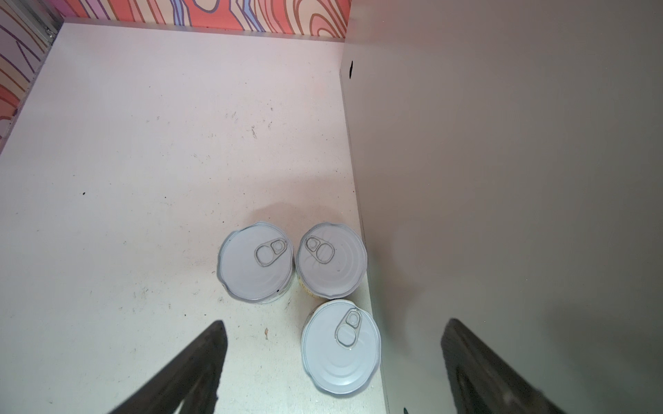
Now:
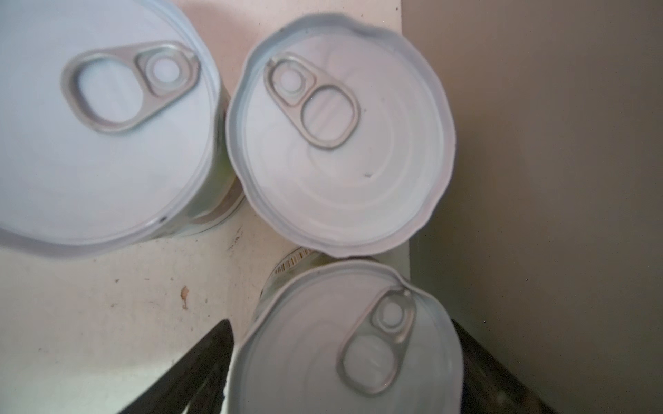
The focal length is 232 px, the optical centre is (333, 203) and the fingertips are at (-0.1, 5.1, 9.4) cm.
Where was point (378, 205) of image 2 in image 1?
[343, 280]
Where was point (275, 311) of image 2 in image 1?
[313, 319]
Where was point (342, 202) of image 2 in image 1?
[330, 280]
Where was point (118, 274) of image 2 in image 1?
[239, 323]
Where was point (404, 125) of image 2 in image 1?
[349, 252]
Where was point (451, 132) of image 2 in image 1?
[365, 252]
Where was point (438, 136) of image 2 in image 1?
[361, 254]
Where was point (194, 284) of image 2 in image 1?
[270, 326]
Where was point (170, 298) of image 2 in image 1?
[260, 334]
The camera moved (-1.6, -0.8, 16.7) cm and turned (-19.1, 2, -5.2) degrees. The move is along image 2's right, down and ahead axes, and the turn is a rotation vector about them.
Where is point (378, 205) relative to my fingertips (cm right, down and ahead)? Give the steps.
In image 1: (343, 280)
Lens distortion: small
With the camera's turn undone = (343, 280) rotated by (19.1, -2, 5.2) degrees = (331, 200)
Disparity in x = 331 - 378 = -47 px
Pixels from centre = 331 - 333 = -2 px
Depth = (focal length * move right - pixels from centre * move ahead) / disparity = (232 * (-1.6) - (-2) * 16.7) / (-47) = (-371.2 - (-33.4)) / (-47) = -337.8 / (-47) = 7.2 cm
Right of the camera = (x - centre x) * depth / focal length = (378 - 333) * 7.2 / 232 = 1.4 cm
Down from the camera = (y - centre y) * depth / focal length = (205 - 203) * 7.2 / 232 = 0.1 cm
From the fingertips = (right, down, depth) - fingertips = (1.4, 0.1, 7.2) - (-0.1, 5.1, 9.4) = (1.5, -5.0, -2.2) cm
Is that point where the fingertips would close? no
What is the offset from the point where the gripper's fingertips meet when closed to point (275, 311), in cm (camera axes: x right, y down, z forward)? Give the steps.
In image 1: (313, 319)
Lens distortion: small, but non-square pixels can throw off triangulation
Depth by eye ≈ 6.9 cm
Right of the camera ≈ -1.7 cm
Down from the camera ≈ 3.0 cm
From the fingertips = (right, down, depth) - fingertips = (-1.7, 3.0, 6.9) - (-0.1, 5.1, 9.4) = (-1.6, -2.1, -2.5) cm
Is that point where the fingertips would close? no
